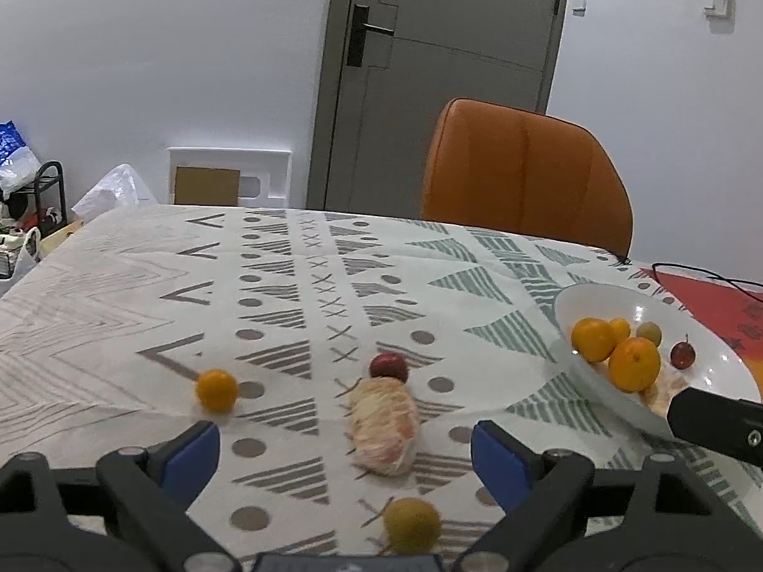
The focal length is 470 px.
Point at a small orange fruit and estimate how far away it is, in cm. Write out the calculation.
Position in the image: (217, 390)
Opposite edges: (194, 388), (238, 395)
Apparent span = sqrt((238 - 194)^2 + (395 - 388)^2) = 45 px
Actual span: about 2.5 cm
Depth = focal length * actual span / apparent span = 470 * 2.5 / 45 = 26.1 cm
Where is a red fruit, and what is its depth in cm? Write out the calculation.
Position in the image: (389, 366)
Opposite edges: (369, 362), (408, 369)
Apparent span = sqrt((408 - 369)^2 + (369 - 362)^2) = 40 px
Actual span: about 2.5 cm
Depth = focal length * actual span / apparent span = 470 * 2.5 / 40 = 29.4 cm
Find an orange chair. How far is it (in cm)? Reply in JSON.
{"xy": [526, 179], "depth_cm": 83.6}
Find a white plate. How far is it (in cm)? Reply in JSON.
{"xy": [726, 365], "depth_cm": 31.9}
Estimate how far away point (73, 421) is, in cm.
22.7
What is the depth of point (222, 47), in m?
1.423
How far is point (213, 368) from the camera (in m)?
0.285
